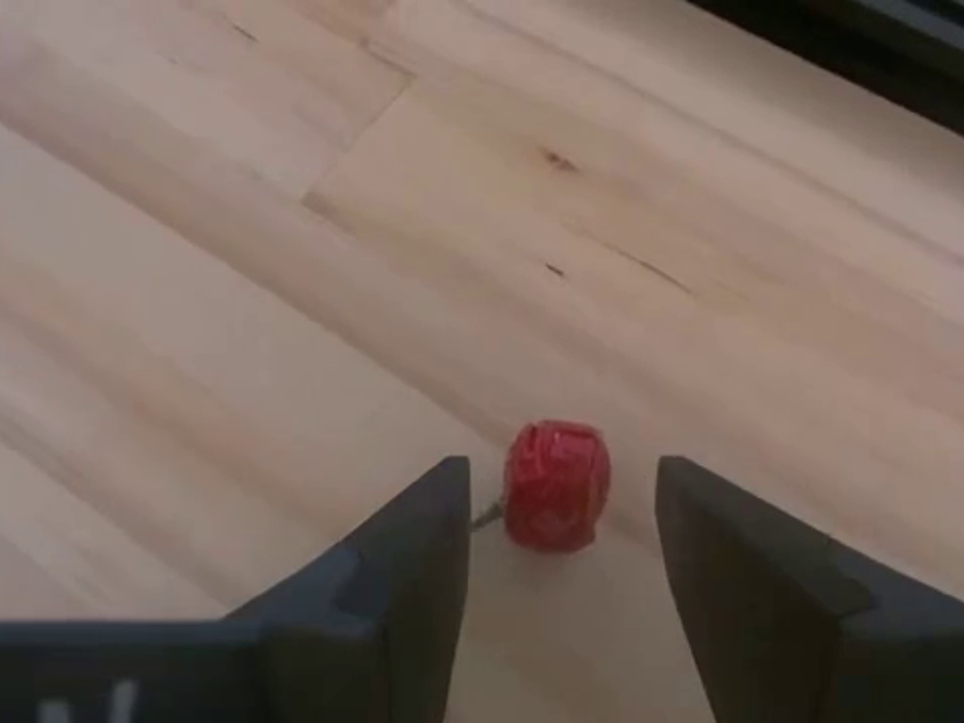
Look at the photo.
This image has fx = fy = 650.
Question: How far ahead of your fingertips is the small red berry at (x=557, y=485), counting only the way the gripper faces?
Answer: 5 mm

